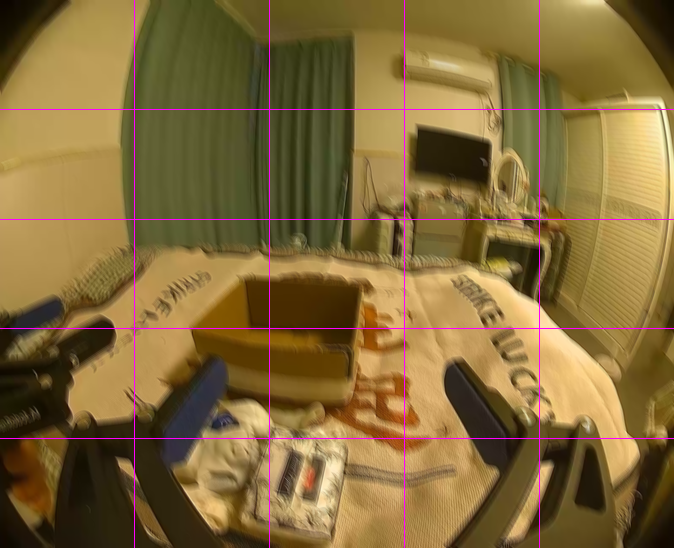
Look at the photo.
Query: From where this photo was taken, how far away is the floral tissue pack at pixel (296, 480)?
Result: 183mm
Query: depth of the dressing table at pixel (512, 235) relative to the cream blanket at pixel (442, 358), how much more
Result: 1366mm
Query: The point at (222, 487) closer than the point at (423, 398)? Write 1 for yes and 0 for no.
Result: 1
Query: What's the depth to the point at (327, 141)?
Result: 2135mm
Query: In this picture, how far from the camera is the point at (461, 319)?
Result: 442mm
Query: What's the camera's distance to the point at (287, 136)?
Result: 2145mm
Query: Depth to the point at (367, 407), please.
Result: 328mm
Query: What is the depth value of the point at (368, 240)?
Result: 2375mm
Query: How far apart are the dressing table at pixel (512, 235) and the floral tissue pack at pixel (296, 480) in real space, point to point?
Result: 2243mm
